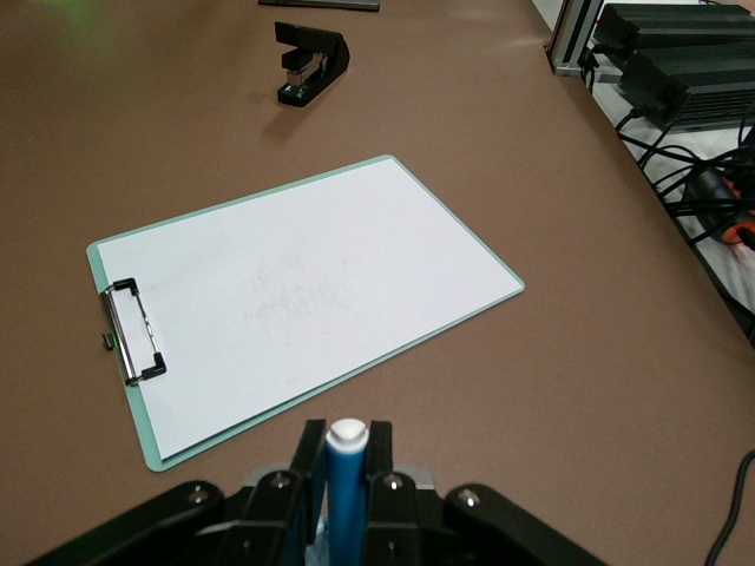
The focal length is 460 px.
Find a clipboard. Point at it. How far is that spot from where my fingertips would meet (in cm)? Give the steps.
Where the fingertips would meet: pixel (350, 451), depth ≈ 16.4 cm
Clipboard: pixel (250, 303), depth ≈ 35.7 cm
Forward = object depth - fingertip depth = 35.7 - 16.4 = 19.3 cm
Right of the fingertips ≈ -9.1 cm
Down from the fingertips ≈ -4.5 cm
Distance = √(forward² + right² + down²) = √(19.3² + (-9.1)² + (-4.5)²) = 21.8 cm
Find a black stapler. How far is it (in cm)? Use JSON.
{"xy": [319, 59], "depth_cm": 58.1}
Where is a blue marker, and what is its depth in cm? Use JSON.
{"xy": [347, 436], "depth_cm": 13.8}
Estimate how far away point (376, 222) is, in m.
0.429
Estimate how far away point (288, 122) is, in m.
0.540
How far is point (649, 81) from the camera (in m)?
0.602
